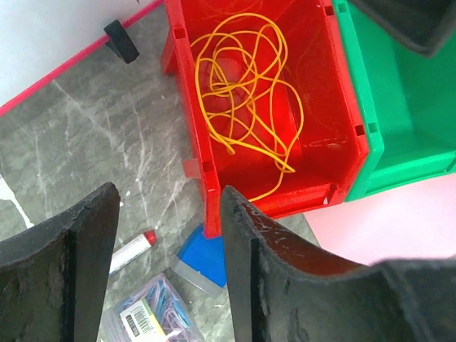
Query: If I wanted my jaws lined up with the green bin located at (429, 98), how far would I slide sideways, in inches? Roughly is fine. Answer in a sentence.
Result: The sideways correction needed to align the end effector with the green bin located at (429, 98) is 9 in to the right.
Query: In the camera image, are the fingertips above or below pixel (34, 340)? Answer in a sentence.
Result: The fingertips appear above pixel (34, 340) in the camera image.
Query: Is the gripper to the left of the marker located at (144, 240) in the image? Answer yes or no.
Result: no
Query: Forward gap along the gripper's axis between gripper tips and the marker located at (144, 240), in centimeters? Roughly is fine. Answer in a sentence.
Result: The approach-axis offset between the TCP and the marker located at (144, 240) is 4 cm.
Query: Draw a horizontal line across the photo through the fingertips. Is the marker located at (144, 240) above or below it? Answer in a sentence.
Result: The marker located at (144, 240) appears below the fingertips in the photo.
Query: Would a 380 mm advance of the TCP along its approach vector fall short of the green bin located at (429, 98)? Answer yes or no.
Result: no
